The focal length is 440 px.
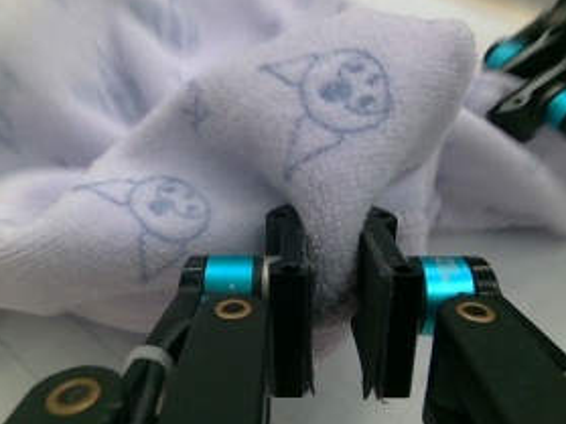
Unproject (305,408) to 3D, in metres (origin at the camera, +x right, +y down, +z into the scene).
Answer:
(0.007, 0.062, 0.137)

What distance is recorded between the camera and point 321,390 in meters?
0.142

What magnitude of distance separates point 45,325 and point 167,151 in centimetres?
7.9

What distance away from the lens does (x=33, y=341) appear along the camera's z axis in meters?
0.140

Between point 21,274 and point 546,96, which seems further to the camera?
point 546,96

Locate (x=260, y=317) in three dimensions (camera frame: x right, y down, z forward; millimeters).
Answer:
(-3, 16, 67)

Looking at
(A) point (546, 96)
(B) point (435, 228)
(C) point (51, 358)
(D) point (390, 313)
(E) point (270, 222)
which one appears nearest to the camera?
(D) point (390, 313)

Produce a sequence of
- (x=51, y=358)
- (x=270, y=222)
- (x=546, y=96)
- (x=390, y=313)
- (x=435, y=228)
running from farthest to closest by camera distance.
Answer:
(x=435, y=228), (x=546, y=96), (x=51, y=358), (x=270, y=222), (x=390, y=313)

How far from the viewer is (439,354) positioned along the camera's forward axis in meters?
0.071

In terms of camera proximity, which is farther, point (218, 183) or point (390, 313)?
point (218, 183)

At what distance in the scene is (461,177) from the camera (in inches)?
7.07

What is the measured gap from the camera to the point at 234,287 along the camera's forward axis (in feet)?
0.266

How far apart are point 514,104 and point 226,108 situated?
0.126 meters

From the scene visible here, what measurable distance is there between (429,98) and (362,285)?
4.4 cm

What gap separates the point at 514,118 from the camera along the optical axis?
0.173 meters

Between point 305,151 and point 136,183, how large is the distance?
0.043 m

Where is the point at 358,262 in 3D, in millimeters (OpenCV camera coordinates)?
(16, 11, 96)

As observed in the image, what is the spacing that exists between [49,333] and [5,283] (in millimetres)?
49

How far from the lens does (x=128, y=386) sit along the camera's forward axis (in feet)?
0.187

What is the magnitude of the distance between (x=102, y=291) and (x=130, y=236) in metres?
0.016

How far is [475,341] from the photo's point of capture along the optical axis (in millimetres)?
63

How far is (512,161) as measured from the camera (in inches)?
6.76

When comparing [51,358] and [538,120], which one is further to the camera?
[538,120]
